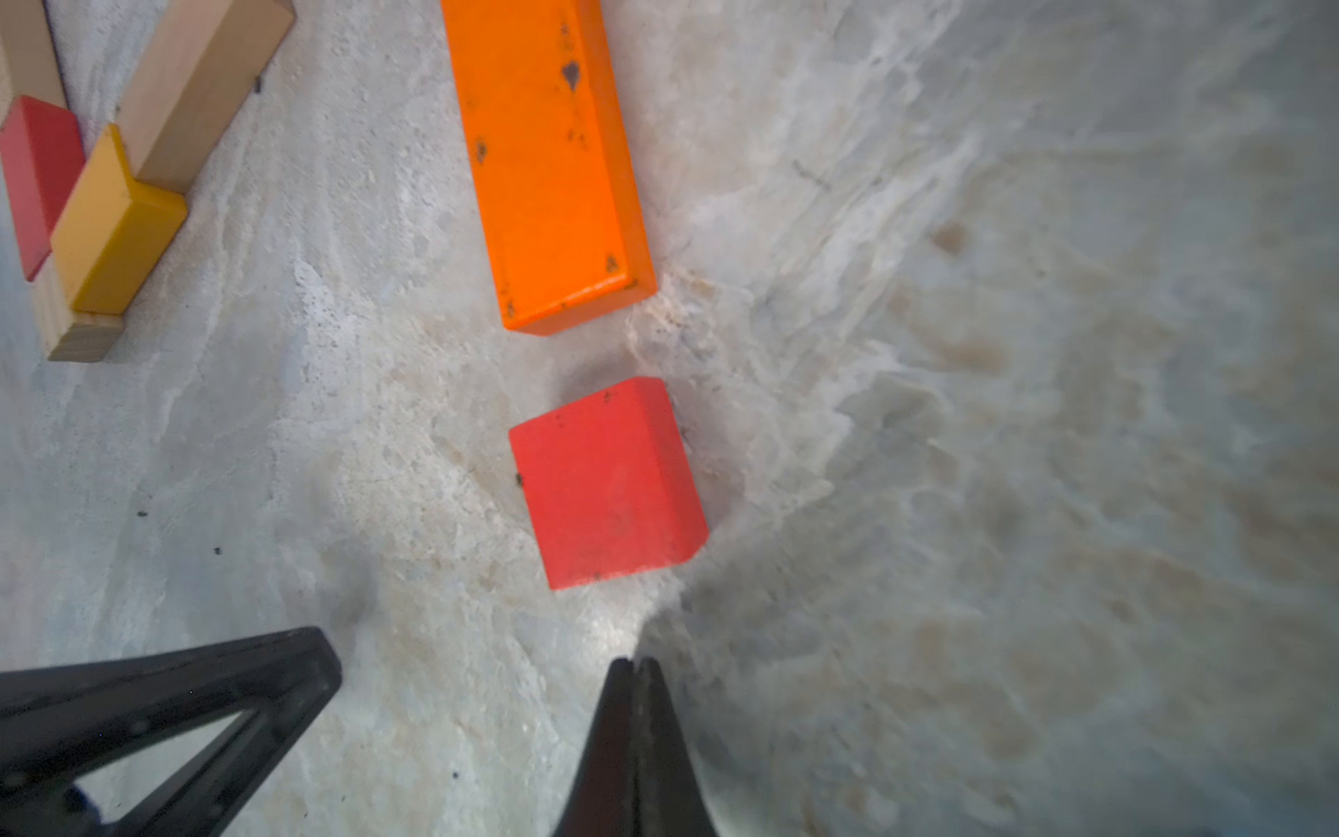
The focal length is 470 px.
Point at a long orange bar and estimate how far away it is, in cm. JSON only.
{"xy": [560, 210], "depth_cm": 8.5}
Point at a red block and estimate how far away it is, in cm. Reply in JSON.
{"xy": [602, 460], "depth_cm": 8.4}
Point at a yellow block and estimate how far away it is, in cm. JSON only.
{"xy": [118, 224], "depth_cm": 15.3}
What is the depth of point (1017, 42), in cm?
6.9
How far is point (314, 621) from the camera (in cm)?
14.3
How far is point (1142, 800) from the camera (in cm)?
6.7
